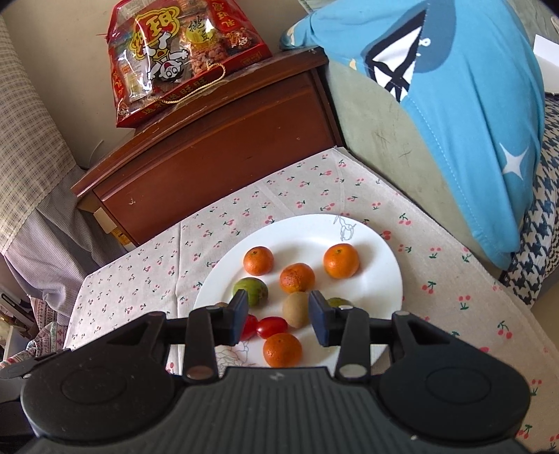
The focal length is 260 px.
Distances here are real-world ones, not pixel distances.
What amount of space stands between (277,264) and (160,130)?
265 millimetres

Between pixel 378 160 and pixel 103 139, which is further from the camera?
pixel 103 139

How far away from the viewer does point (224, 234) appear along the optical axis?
0.35m

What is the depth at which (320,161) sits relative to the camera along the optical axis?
0.39m

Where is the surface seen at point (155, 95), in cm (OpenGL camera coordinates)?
(-26.9, 31.1, -47.7)

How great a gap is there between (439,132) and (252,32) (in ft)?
1.53

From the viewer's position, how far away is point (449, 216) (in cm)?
18.6

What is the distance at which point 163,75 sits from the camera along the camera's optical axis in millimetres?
447

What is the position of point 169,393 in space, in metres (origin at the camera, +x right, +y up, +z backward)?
(-0.024, -0.035, -0.046)

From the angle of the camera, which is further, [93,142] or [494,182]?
[93,142]

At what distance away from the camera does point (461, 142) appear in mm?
131

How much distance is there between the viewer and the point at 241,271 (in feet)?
0.92

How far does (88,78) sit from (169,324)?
35.28 inches

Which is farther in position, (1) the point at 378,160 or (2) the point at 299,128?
(2) the point at 299,128

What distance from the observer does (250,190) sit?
405mm

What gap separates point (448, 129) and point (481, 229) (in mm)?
79

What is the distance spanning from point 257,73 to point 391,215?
25.9 cm

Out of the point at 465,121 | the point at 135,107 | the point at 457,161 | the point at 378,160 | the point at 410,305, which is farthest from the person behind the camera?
the point at 135,107

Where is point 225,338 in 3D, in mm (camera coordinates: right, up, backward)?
(-19, -40, -94)

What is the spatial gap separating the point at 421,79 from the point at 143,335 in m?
0.21

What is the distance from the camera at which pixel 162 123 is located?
334 mm

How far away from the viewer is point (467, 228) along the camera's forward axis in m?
0.17

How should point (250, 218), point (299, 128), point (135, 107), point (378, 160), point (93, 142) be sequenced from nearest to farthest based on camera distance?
point (378, 160), point (250, 218), point (299, 128), point (135, 107), point (93, 142)
